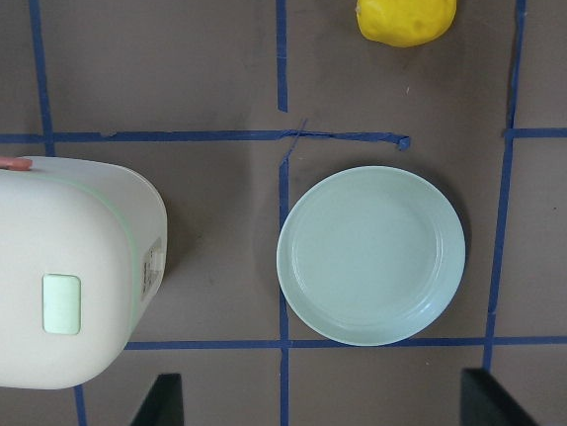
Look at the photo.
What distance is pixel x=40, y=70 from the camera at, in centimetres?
46.3 cm
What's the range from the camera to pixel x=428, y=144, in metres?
0.481 m
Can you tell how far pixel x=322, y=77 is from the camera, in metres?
0.465 m
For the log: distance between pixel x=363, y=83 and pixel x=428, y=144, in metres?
0.095 m
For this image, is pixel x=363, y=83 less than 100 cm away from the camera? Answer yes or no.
Yes
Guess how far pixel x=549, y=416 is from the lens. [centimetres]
55.4 cm
